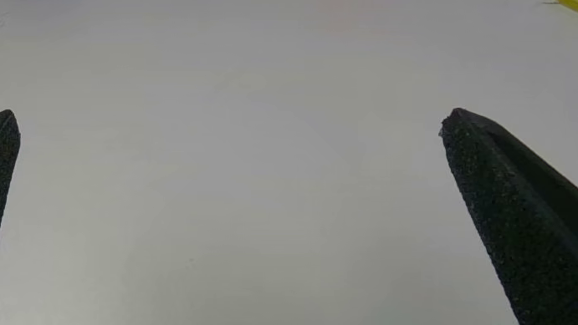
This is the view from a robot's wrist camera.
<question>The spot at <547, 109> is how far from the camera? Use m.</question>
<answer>Roughly 0.37 m.</answer>
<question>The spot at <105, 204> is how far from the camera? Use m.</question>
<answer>Roughly 0.27 m.</answer>
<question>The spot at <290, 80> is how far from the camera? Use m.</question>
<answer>Roughly 0.37 m.</answer>
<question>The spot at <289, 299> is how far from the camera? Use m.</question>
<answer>Roughly 0.24 m.</answer>
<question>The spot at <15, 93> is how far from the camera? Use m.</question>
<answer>Roughly 0.33 m.</answer>
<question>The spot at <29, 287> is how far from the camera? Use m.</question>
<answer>Roughly 0.23 m.</answer>
